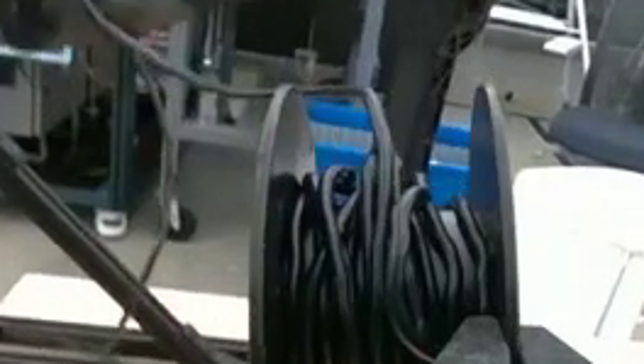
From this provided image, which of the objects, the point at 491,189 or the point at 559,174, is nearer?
the point at 491,189

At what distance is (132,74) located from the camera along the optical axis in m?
2.544

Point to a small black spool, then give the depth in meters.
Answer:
(372, 301), 0.118 meters

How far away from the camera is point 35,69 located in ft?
8.254

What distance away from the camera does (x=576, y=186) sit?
1878mm

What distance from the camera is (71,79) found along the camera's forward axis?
2743mm

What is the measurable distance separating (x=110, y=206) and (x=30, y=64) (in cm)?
48.3

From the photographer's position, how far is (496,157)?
11.8cm

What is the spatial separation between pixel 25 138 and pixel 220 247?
70.3cm

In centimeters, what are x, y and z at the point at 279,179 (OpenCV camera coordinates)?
(-0.6, 0.0, 12.6)

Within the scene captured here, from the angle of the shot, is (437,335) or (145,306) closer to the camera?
(437,335)

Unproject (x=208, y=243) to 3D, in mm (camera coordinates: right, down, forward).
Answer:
(-360, 203, 2659)

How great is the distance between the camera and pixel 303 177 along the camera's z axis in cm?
13.2

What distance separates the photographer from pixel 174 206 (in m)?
2.673

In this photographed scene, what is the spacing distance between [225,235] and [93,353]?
199.6 centimetres

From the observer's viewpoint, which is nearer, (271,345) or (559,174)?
(271,345)

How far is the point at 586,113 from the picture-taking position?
2909 mm

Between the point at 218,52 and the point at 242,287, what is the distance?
3.504 ft
